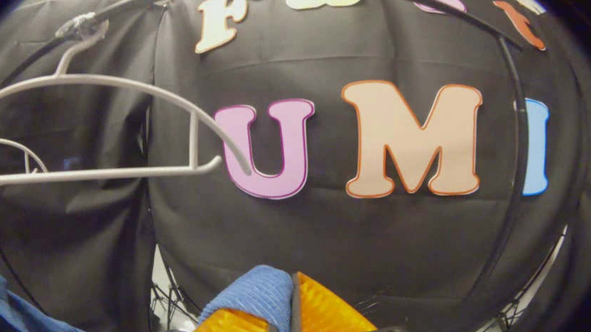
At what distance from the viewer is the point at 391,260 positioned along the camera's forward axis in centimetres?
53.8

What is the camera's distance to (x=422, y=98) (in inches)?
18.05

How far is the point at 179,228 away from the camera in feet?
2.420

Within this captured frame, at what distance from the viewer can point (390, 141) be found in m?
0.491

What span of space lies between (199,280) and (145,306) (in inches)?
11.36

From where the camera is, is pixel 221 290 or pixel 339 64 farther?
pixel 221 290

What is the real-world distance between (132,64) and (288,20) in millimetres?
624

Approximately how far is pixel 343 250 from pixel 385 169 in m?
0.277

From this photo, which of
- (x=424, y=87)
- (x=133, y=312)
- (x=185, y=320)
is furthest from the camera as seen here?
(x=185, y=320)

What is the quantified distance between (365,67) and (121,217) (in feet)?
3.008

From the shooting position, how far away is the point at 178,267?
0.763 metres

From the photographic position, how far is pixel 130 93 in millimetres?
646

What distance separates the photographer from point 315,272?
0.601 m

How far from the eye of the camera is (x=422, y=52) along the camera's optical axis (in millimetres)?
445

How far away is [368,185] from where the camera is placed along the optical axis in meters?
0.533

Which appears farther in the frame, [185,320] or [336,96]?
[185,320]

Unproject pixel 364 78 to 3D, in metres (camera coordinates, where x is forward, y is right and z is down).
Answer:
(0.498, 0.171, -0.245)

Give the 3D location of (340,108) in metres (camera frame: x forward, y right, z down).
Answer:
(0.526, 0.110, -0.160)

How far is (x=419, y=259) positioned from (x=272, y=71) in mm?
723

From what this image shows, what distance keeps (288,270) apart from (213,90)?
68.3 centimetres

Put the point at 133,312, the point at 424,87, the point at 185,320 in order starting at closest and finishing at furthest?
the point at 424,87, the point at 133,312, the point at 185,320

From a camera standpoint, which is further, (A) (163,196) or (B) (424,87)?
(A) (163,196)

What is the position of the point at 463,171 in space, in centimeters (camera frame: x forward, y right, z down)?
(45.2, 42.3, 0.5)
